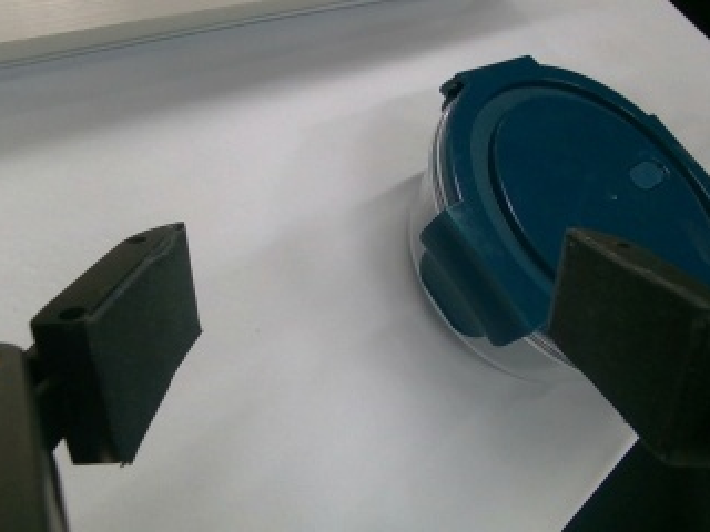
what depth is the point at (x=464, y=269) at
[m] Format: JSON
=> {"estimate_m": 0.165}
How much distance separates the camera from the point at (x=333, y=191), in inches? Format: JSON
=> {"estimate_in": 9.4}
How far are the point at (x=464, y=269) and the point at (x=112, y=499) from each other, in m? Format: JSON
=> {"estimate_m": 0.139}
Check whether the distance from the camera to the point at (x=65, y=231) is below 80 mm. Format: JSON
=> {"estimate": false}
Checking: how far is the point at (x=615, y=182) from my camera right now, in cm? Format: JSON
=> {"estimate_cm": 20.3}
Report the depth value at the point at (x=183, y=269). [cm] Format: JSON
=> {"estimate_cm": 10.0}
